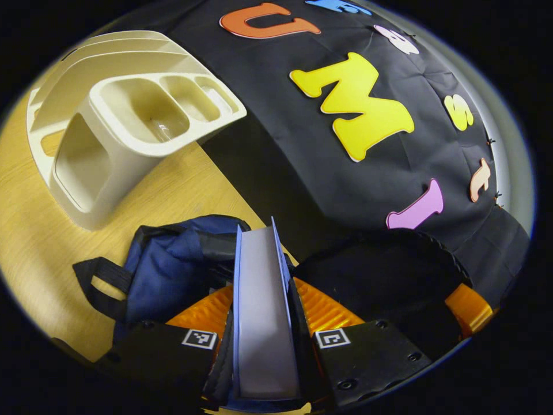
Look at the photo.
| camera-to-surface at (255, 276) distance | 124 mm |
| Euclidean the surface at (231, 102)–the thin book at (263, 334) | 297 mm |
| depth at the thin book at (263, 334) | 81 mm |
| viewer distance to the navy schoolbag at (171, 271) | 161 mm |
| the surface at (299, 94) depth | 397 mm |
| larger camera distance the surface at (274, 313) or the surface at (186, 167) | the surface at (186, 167) |
